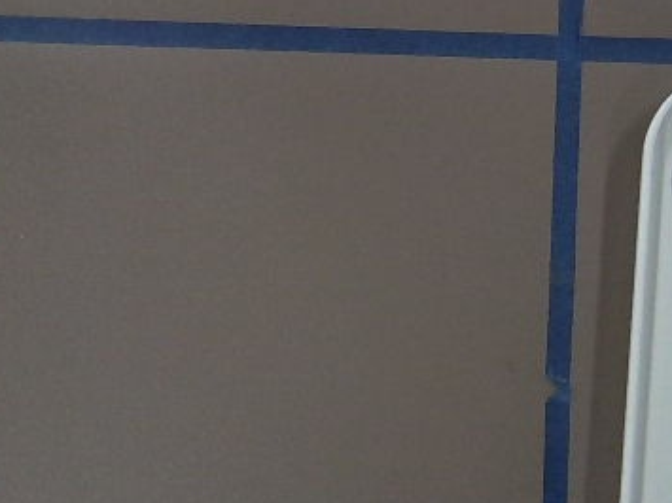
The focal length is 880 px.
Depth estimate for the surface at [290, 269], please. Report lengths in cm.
around 35.3cm
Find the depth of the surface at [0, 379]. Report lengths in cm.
around 36.5cm
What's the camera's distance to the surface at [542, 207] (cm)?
around 34.3cm
